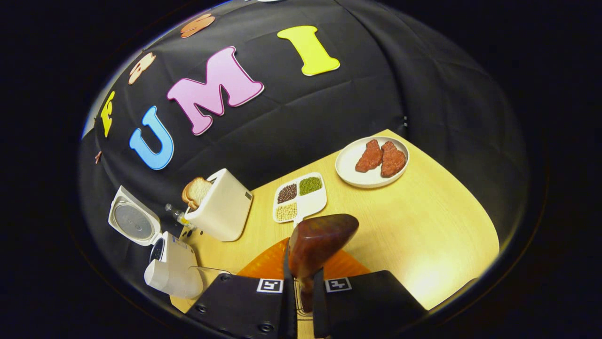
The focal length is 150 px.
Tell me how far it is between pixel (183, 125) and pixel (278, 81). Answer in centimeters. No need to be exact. About 44cm.
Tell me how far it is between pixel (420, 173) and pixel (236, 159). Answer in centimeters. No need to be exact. About 64cm.
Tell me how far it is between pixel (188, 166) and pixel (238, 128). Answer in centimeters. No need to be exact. About 33cm.
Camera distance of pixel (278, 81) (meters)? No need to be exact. About 0.44m.
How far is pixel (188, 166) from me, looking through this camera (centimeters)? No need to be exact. About 56cm.
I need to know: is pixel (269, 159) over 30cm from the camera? Yes.
